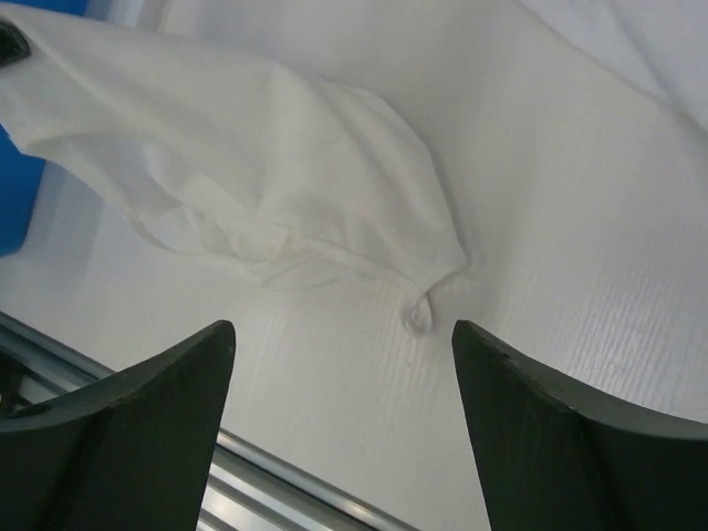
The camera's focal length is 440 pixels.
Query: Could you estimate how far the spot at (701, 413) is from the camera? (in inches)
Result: 9.2
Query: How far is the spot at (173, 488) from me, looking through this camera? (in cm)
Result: 9.6
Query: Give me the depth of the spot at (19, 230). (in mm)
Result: 419
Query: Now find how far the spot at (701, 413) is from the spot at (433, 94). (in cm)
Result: 24.6
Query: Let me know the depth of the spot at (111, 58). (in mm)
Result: 213
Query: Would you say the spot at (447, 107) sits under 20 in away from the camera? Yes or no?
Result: yes
